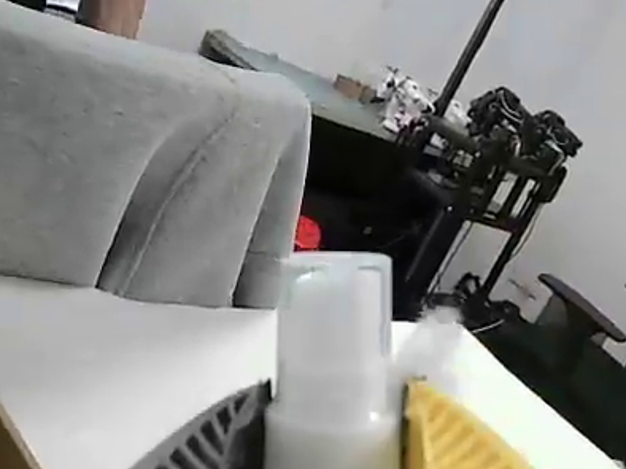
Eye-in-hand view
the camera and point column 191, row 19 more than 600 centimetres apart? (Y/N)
N
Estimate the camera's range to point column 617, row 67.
Estimated at 275.7 centimetres.
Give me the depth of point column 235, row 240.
58.0 centimetres.
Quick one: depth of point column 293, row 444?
It's about 11.3 centimetres away.
